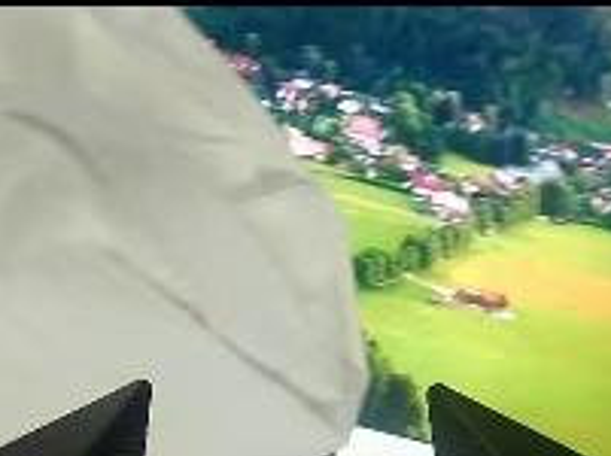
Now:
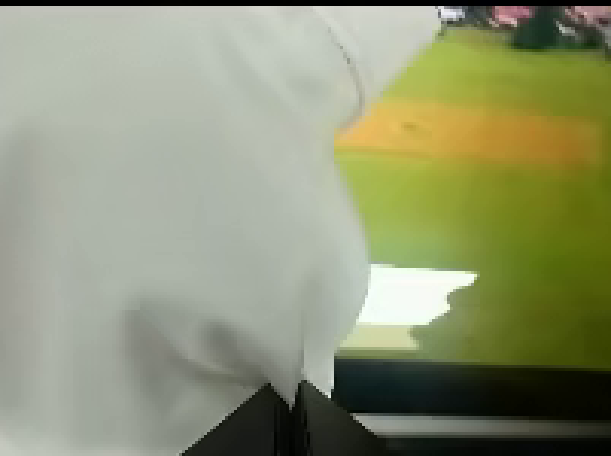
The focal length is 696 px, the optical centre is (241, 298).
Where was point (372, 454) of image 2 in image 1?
on the gripper
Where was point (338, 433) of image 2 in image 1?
on the gripper
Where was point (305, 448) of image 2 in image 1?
on the gripper
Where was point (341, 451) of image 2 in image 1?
on the gripper
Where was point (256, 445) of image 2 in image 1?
on the gripper
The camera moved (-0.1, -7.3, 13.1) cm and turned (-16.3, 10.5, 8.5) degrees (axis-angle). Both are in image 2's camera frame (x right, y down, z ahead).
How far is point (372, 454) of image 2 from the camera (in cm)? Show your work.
Match in image 1: it moves with the camera, so can't triangulate
Estimated depth ≈ 12.1 cm
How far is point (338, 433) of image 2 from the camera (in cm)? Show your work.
Match in image 1: it moves with the camera, so can't triangulate
Estimated depth ≈ 13.1 cm
